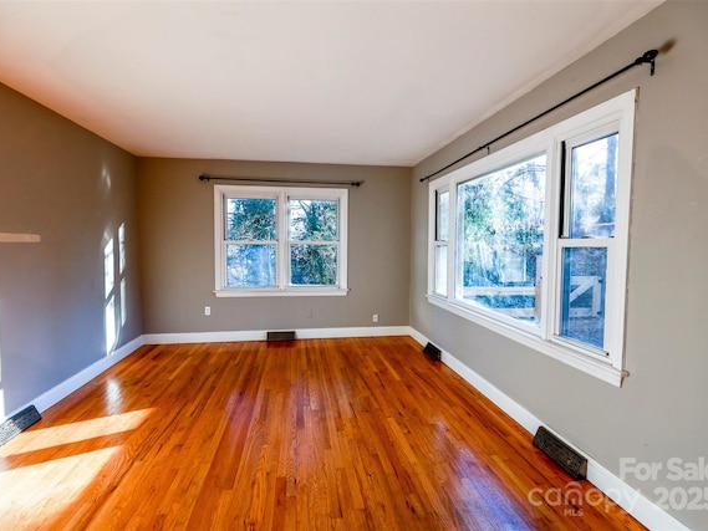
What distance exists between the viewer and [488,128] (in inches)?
107

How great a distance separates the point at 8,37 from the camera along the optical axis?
166cm

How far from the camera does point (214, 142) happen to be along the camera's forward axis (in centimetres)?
338

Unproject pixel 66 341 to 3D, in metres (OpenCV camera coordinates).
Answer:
(-2.55, 0.67, 2.71)

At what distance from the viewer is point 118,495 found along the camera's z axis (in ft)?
5.28

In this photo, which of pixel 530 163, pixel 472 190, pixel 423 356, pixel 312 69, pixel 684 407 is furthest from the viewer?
pixel 423 356

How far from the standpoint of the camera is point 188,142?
11.1 feet

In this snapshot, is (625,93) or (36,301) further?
(36,301)

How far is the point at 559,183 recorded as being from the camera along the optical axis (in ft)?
6.59

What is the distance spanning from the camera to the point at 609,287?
5.50 ft

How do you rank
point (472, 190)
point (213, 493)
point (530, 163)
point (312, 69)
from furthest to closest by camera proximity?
point (472, 190) → point (530, 163) → point (312, 69) → point (213, 493)

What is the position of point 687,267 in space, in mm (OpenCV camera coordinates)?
(1413, 9, 1337)

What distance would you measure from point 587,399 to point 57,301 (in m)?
3.98

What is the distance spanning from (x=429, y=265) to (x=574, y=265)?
2031 millimetres

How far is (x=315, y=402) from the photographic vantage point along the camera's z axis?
2.61 meters

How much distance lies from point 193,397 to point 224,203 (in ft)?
8.30

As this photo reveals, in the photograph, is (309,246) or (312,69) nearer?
(312,69)

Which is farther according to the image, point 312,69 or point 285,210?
point 285,210

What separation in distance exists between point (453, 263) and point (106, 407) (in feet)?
11.2

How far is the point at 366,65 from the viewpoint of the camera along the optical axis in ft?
6.36

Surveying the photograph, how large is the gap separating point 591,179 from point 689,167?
20.5 inches

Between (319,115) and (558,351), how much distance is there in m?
2.53

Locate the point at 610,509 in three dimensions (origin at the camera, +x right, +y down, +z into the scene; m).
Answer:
(1.29, 1.23, 1.58)
